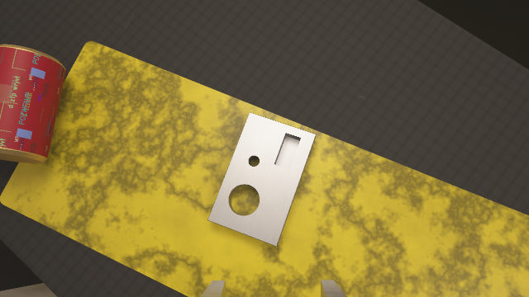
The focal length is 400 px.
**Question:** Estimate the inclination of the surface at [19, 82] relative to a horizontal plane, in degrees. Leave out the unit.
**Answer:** 33

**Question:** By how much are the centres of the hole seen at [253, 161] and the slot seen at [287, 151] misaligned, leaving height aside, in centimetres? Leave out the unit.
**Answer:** 4

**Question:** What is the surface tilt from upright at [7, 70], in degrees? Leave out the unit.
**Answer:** 77

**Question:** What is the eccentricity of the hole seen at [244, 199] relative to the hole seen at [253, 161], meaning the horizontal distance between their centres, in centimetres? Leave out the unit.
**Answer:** 4

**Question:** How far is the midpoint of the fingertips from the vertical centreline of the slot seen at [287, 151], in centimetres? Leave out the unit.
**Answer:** 10

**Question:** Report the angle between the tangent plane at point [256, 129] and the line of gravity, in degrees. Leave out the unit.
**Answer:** 90

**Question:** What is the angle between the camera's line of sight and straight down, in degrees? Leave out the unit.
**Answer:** 13

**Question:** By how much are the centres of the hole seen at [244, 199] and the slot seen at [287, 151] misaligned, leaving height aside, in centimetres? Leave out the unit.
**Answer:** 7

